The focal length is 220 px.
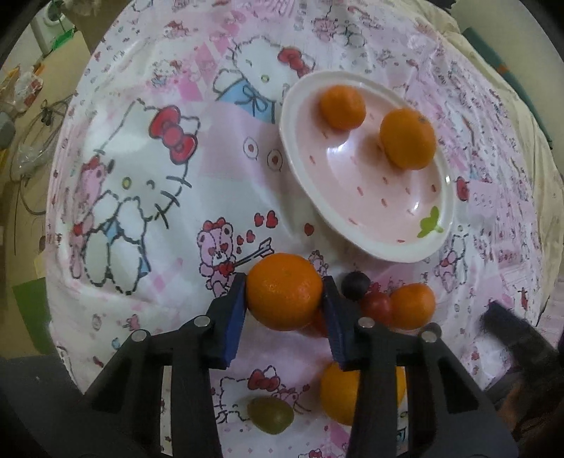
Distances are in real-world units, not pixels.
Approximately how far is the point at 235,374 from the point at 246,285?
0.066m

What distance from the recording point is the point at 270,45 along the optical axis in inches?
7.11

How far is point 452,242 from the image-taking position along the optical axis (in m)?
0.188

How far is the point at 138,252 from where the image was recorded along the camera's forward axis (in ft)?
0.356

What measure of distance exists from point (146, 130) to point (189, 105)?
3.8 cm

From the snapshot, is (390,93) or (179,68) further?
(390,93)

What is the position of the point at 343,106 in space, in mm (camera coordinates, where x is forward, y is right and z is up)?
(160, 51, 102)

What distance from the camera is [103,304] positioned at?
92mm

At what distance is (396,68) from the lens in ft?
0.761

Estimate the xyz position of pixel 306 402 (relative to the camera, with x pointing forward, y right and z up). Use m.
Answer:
(0.127, 0.018, -0.137)

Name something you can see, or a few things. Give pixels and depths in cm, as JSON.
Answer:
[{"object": "larger plate orange", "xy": [407, 138], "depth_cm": 15.9}, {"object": "smaller plate orange", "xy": [343, 106], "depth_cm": 16.0}, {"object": "big orange", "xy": [338, 395], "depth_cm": 10.7}, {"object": "small orange", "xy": [413, 305], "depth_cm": 13.5}]

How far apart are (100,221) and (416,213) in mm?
262

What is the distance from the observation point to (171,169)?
12.5cm

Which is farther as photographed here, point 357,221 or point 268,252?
point 357,221

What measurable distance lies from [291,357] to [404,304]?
9.3cm

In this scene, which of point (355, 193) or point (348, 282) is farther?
point (355, 193)

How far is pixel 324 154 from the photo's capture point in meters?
0.176

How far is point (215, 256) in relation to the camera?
131mm
